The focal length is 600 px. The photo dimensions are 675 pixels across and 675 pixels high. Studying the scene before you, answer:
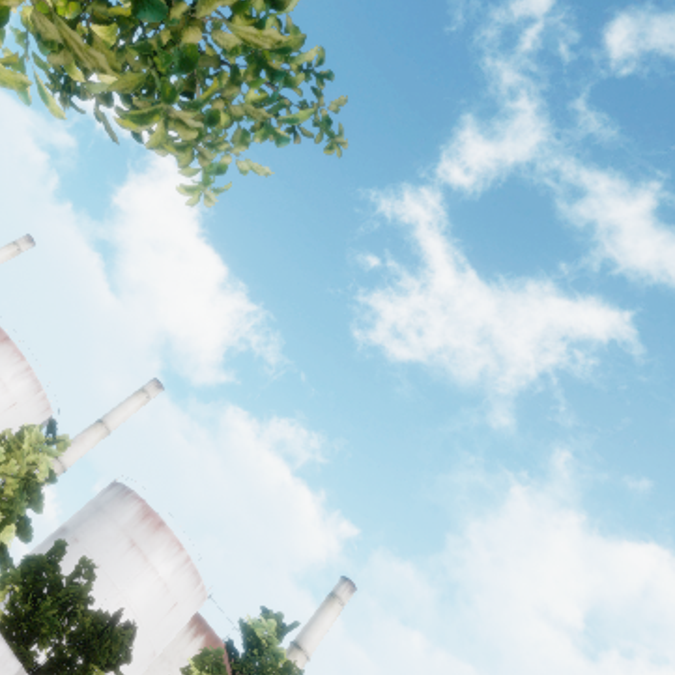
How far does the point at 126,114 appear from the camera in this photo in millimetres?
2173

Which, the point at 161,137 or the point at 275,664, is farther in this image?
the point at 275,664

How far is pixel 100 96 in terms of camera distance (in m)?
3.18

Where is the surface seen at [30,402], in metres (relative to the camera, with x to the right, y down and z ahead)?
(-28.76, 5.87, 53.84)

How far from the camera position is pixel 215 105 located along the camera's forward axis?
301 cm

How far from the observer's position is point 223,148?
3.54 m

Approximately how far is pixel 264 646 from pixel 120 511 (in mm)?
30246

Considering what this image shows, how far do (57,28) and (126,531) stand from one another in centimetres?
5304

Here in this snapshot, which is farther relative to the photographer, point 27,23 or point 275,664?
point 275,664

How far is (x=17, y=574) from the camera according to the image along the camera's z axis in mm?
23801

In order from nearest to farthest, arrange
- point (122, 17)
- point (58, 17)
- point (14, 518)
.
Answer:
point (58, 17), point (122, 17), point (14, 518)

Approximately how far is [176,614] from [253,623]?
29800 mm

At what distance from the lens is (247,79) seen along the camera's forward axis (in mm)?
3032

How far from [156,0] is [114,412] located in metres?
56.7

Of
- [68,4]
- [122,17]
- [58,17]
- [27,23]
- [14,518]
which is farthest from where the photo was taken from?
[14,518]

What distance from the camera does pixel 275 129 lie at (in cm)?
358

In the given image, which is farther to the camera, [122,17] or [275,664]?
[275,664]

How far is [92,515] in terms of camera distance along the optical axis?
5076 centimetres

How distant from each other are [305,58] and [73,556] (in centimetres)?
5230

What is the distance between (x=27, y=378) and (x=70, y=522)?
13173 mm

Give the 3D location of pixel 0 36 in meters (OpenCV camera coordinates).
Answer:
(-1.62, -1.44, 2.48)

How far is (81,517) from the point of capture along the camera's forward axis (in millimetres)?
51028

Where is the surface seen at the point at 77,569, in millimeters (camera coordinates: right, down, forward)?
(-10844, 9254, 25136)
